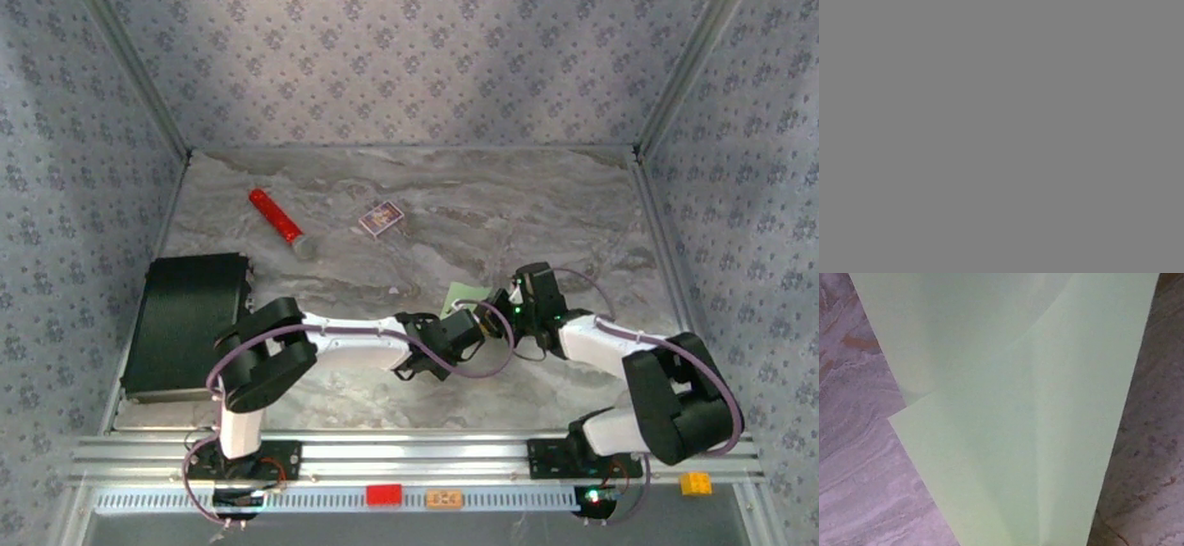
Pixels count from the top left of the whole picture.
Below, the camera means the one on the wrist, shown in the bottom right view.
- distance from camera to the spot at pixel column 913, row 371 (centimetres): 10.6
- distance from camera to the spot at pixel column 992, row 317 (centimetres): 9.9
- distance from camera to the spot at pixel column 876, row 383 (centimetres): 10.8
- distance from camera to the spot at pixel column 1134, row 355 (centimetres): 8.9
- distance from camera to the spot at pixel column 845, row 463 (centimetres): 11.0
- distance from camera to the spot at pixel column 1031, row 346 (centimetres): 9.6
